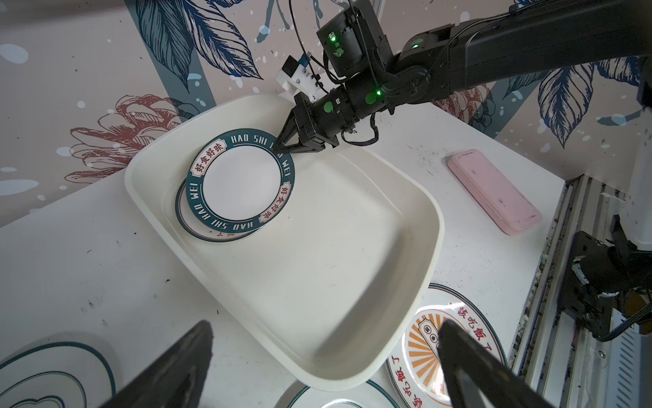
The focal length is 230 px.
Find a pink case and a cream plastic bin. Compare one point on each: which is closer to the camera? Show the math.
Pink case: pixel (506, 204), depth: about 47.4 cm
Cream plastic bin: pixel (322, 284), depth: about 37.3 cm
Comparison: 37.3 < 47.4
Answer: cream plastic bin
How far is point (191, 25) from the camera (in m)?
0.431
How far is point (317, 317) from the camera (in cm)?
34.6
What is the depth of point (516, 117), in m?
0.631
